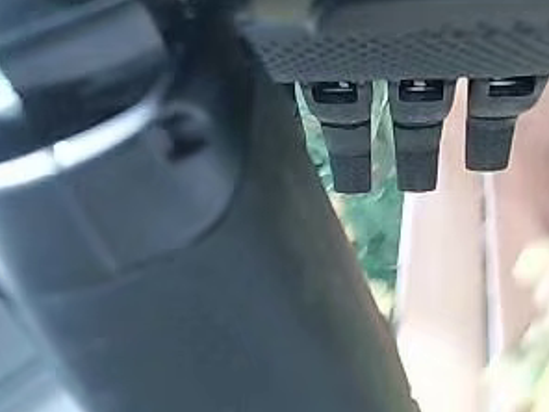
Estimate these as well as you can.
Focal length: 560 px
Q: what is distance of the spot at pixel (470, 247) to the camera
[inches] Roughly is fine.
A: 16
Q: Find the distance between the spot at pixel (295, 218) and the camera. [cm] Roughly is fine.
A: 7
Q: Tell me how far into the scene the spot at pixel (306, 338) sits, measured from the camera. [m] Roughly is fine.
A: 0.07
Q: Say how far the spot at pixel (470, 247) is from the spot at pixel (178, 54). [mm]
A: 397
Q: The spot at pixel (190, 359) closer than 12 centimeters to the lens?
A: yes
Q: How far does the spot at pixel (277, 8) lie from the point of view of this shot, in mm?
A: 57
